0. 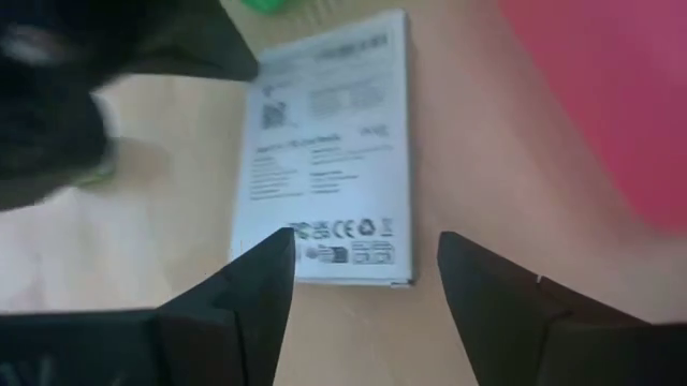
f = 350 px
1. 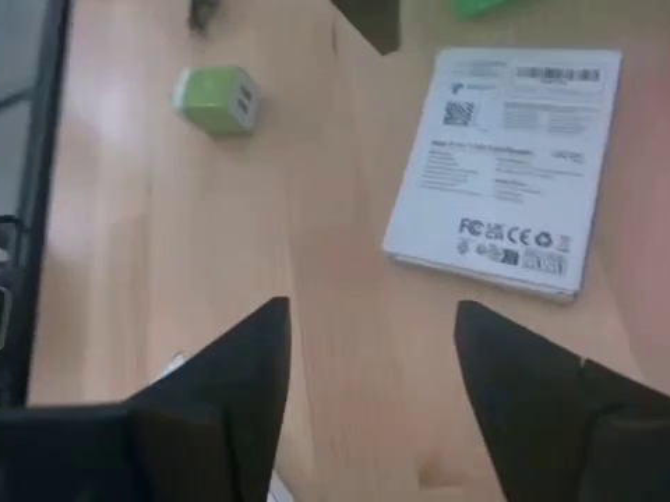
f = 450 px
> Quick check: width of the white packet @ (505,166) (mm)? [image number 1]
81 mm
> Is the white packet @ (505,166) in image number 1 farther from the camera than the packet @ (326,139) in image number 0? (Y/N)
Y
